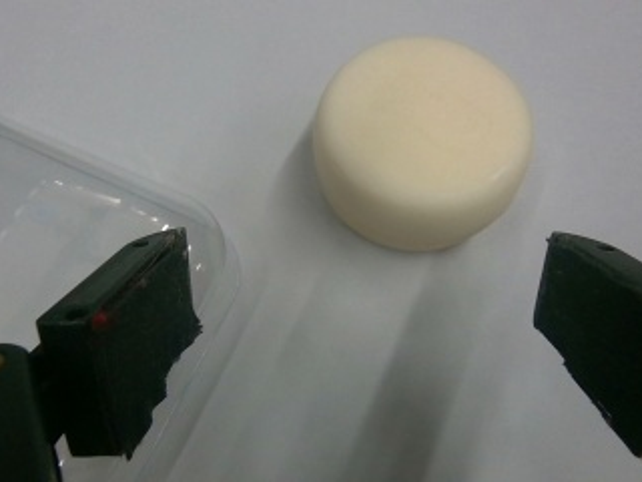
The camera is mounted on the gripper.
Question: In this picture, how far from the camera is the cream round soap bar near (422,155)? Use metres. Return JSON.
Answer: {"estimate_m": 0.121}

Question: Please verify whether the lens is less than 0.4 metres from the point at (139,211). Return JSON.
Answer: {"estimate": true}

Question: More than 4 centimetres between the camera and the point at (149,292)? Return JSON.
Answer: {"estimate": true}

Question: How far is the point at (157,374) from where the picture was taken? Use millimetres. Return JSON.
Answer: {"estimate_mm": 78}

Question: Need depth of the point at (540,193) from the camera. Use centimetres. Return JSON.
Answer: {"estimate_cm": 15.6}

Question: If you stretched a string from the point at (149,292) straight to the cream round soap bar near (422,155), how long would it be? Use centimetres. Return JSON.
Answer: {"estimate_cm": 8.0}

